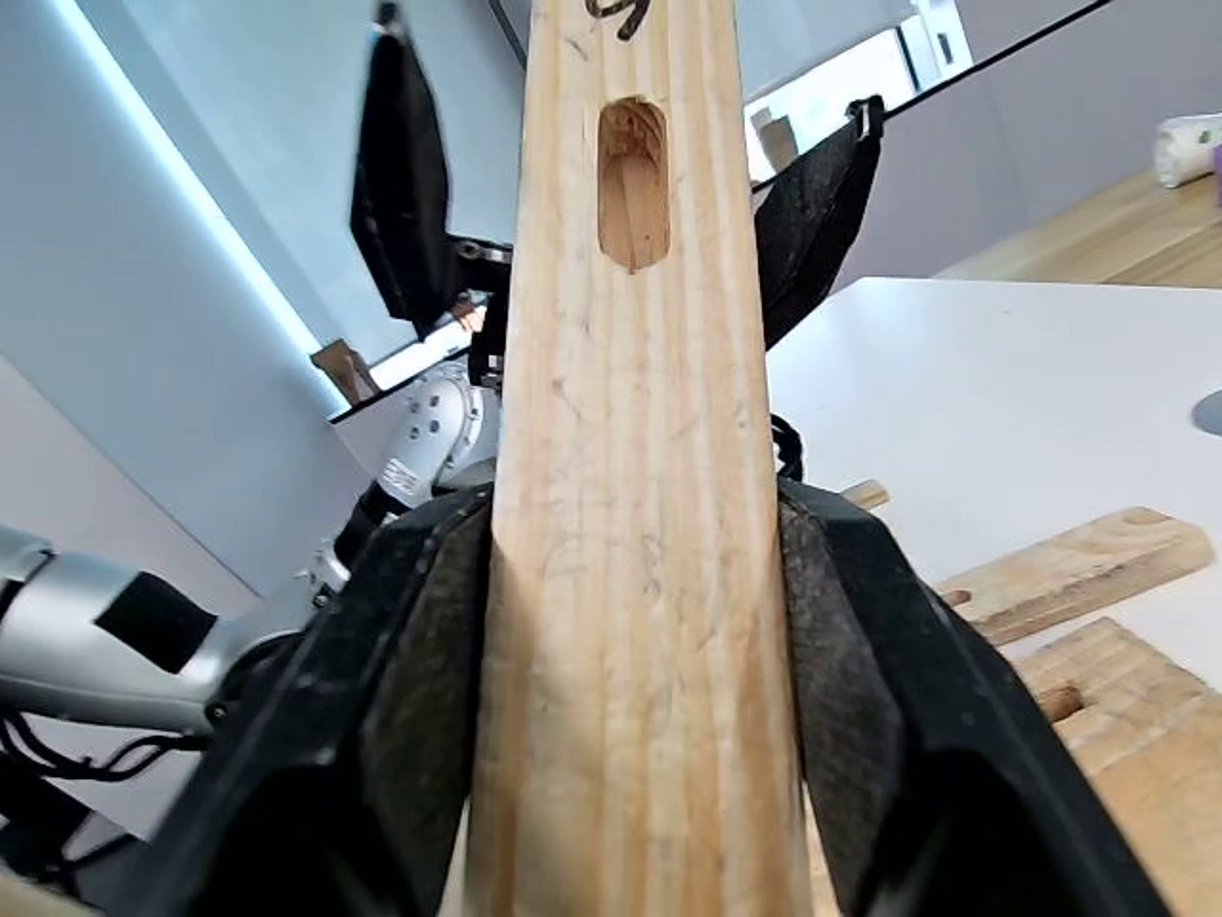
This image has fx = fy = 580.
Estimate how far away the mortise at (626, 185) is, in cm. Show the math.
Actual span: about 1.3 cm
Edge pixels: (598, 185), (667, 185)
Span in pixels = 667 - 598 = 69 px
Depth = focal length * actual span / span in pixels = 580 * 1.3 / 69 = 10.9 cm
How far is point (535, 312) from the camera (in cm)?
9.6
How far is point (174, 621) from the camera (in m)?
0.308
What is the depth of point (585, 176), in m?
0.104
